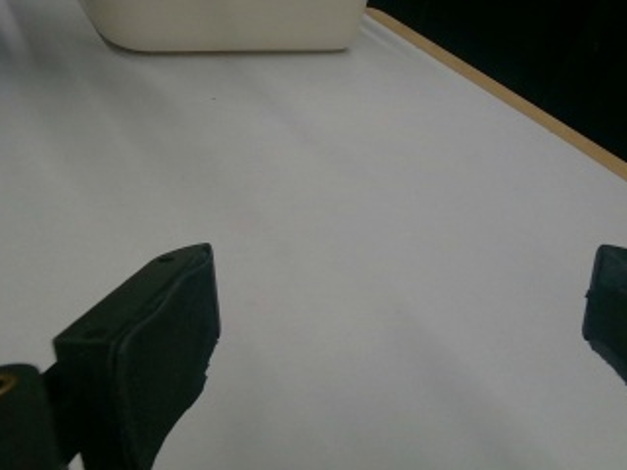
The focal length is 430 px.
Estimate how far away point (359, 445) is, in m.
0.160
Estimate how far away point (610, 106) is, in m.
1.419
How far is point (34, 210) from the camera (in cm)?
20.1
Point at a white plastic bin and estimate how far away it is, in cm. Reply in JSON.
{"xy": [144, 24], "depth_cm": 31.7}
